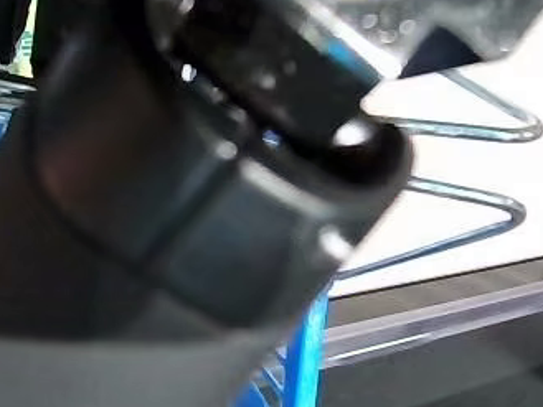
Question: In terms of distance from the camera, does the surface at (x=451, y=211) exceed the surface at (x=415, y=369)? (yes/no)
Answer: yes

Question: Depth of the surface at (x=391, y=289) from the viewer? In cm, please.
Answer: 96.0cm

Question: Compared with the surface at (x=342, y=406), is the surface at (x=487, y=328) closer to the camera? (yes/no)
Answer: no

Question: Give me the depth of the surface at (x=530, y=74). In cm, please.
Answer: 96.9cm

